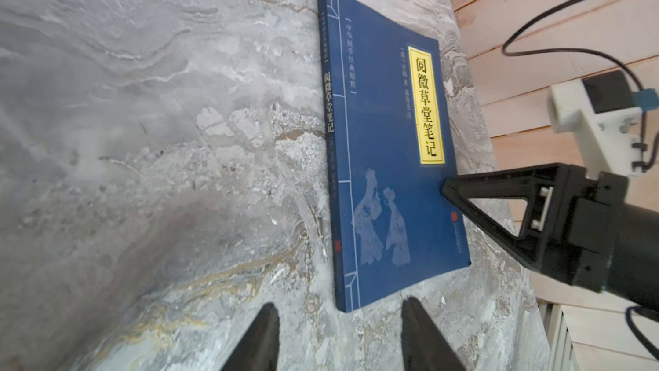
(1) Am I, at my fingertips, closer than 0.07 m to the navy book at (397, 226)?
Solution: No
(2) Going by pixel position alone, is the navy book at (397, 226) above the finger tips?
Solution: Yes
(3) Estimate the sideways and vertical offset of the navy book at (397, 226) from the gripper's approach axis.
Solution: 0.038 m to the right / 0.048 m down
